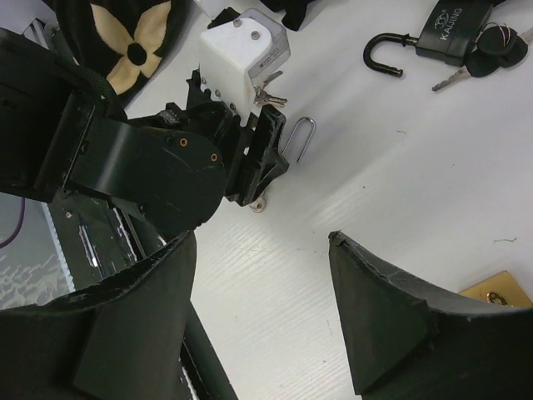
Say whether the key @ x=461, y=75 is left of the gripper. Format: JSON
=> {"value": false}
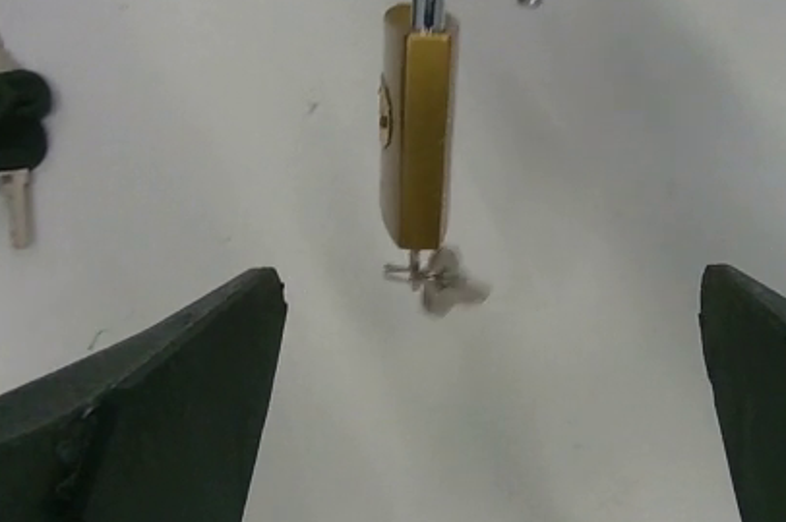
Say whether the brass padlock @ x=419, y=70 is left of the gripper. Format: JSON
=> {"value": true}
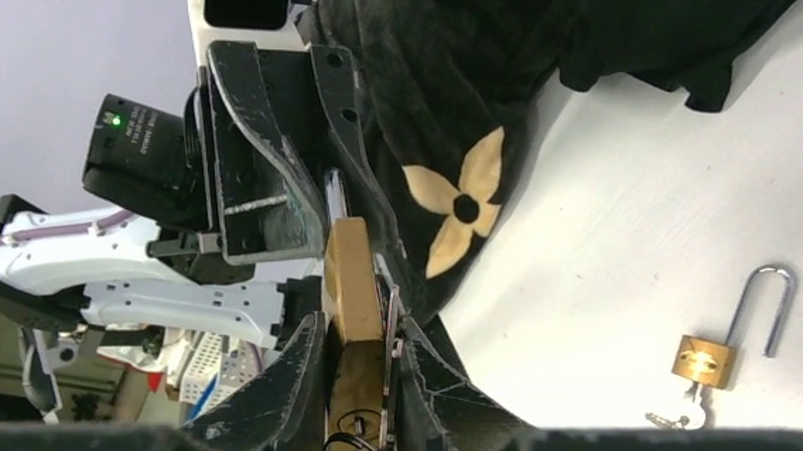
Say whether the small lock @ x=703, y=361 is left of the gripper. Format: JSON
=> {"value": false}
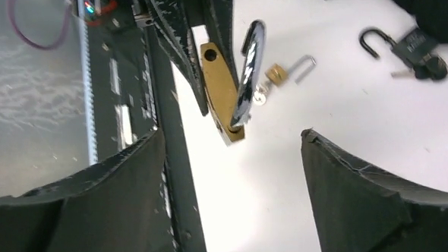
Say whether the black padlock @ x=414, y=47 is left of the gripper. Format: JSON
=> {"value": false}
